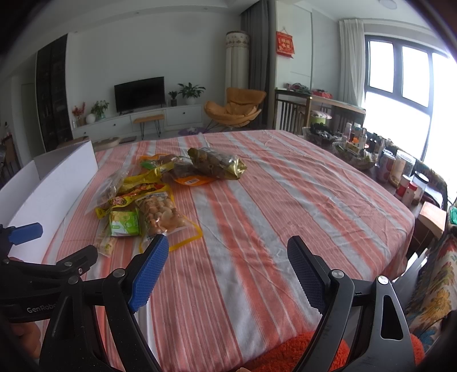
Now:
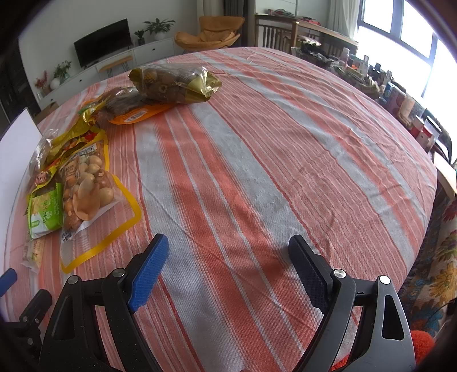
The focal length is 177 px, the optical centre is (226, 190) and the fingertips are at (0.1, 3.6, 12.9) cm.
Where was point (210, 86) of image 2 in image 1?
[239, 169]
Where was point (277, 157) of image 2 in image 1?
[275, 216]
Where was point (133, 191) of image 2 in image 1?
[194, 224]
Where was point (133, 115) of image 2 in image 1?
[190, 180]
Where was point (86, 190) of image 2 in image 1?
[168, 216]
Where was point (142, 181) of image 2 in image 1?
[199, 220]
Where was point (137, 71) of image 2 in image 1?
[194, 150]
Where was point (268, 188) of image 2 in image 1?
[268, 230]
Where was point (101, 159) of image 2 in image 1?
[172, 202]
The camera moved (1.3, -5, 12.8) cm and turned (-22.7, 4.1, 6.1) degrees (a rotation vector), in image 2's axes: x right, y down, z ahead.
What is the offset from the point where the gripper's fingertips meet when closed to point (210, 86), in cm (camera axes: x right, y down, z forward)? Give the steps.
Match in image 1: (239, 169)
Lens distortion: too large to triangulate
Estimated depth ≈ 21.4 cm
Right of the camera ≈ -2.2 cm
Down from the camera ≈ -14.3 cm
From the fingertips = (right, down, depth) - fingertips = (-2.2, -14.3, 21.4) - (0.1, 3.6, 12.9) = (-2.3, -17.9, 8.5) cm
If I closed now, would that point be between the fingertips? no
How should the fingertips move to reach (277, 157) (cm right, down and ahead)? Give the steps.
Match in image 1: (275, 216)
Lens distortion: too large to triangulate
Estimated depth ≈ 16.1 cm
Right of the camera ≈ 4.8 cm
Down from the camera ≈ -3.1 cm
From the fingertips = (right, down, depth) - fingertips = (4.8, -3.1, 16.1) - (0.1, 3.6, 12.9) = (4.7, -6.7, 3.2) cm
If I closed now, would that point be between the fingertips? no
